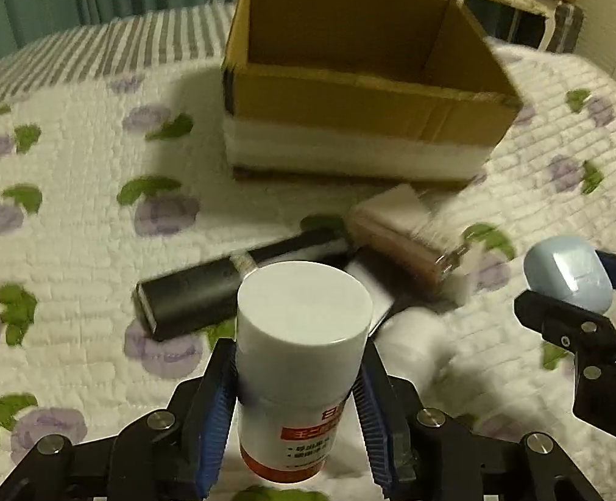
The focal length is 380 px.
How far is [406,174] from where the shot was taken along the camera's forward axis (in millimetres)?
292

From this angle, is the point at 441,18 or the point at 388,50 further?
the point at 388,50

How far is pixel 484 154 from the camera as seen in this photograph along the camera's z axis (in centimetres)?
27.6

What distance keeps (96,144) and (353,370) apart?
0.318 metres

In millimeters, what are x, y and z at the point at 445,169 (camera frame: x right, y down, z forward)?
(113, -66, 289)

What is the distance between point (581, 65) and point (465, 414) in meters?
0.457

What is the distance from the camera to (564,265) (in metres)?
0.148

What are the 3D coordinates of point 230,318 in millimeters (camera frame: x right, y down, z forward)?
(-48, 42, 226)

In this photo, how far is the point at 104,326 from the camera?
200 millimetres

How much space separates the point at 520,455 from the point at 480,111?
236 mm

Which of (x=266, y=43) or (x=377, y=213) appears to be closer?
(x=377, y=213)

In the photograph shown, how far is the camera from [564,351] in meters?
0.228

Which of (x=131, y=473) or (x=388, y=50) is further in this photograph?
(x=388, y=50)

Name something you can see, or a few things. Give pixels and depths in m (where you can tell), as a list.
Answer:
- black tube [234,278]
- white bottle [298,348]: 0.081 m
- open cardboard box [361,104]: 0.227 m

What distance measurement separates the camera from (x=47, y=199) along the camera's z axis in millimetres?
247

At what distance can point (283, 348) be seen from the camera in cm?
8.1

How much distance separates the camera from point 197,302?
21.4 centimetres

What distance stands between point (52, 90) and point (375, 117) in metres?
0.356
